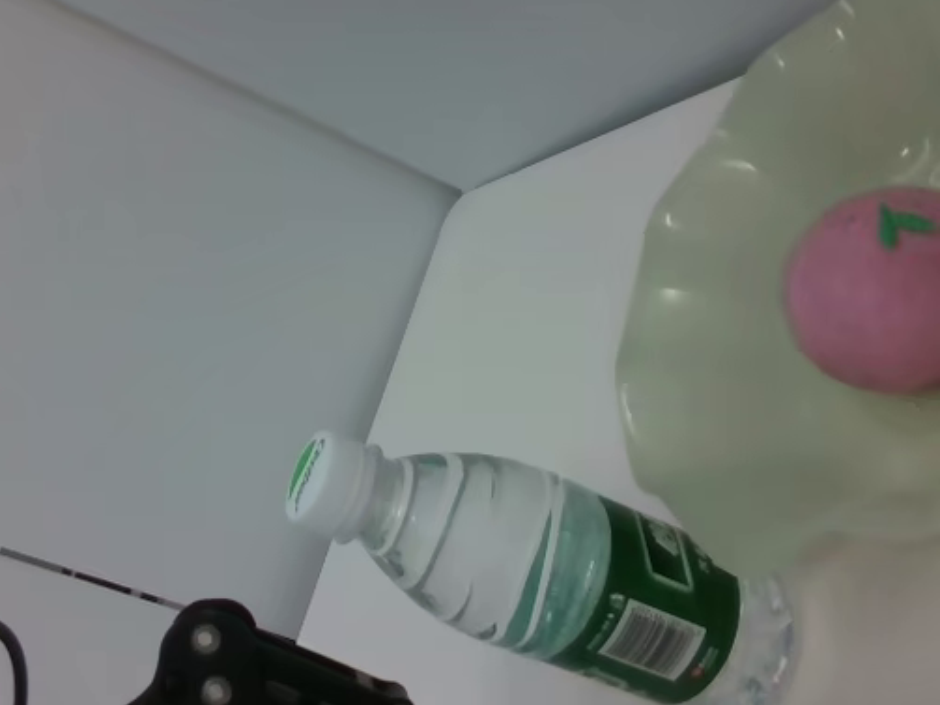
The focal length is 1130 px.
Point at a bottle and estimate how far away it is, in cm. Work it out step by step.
Pixel: (522, 558)
Opposite edges: (293, 476), (789, 654)
Apparent size = √((789 − 293)² + (654 − 476)²) = 527 px
True size ≈ 17.7 cm
Depth = focal length × true size / apparent size = 1130 × 17.7 / 527 = 38.0 cm
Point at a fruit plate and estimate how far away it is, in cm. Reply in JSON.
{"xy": [772, 455], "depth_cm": 40.2}
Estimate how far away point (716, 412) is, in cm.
42.3
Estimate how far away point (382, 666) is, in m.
0.658
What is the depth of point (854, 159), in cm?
42.7
